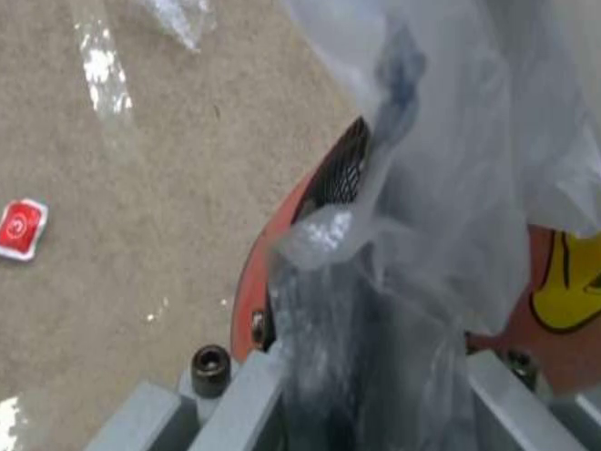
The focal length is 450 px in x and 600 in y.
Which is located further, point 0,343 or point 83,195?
point 83,195

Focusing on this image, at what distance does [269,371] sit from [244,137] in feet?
1.685

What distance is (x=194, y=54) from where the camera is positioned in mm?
607

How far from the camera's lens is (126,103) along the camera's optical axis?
0.551 m

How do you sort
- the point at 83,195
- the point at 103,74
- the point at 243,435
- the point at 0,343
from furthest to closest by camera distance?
the point at 103,74, the point at 83,195, the point at 0,343, the point at 243,435

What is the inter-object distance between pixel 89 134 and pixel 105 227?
0.305ft

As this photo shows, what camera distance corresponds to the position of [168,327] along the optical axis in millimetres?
480

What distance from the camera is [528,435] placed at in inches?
2.95

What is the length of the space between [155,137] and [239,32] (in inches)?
7.14

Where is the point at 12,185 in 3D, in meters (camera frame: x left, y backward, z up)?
(0.314, -0.478, 0.033)

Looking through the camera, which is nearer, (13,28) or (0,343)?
(0,343)

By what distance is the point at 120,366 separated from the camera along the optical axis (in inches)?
17.85

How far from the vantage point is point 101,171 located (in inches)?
20.20

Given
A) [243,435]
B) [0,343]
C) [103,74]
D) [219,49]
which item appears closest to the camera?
[243,435]

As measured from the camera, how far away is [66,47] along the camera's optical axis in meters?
0.550

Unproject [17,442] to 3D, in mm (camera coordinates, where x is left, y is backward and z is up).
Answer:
(263, -405, -151)

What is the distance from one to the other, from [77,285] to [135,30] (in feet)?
0.892

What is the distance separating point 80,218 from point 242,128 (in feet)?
0.707

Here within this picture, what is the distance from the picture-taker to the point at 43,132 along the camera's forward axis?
507 millimetres

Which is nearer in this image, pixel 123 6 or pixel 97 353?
pixel 97 353

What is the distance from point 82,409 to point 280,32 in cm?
46.1

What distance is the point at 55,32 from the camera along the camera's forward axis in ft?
1.814

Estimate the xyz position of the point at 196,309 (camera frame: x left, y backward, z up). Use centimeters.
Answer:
(11.6, -49.6, -7.0)
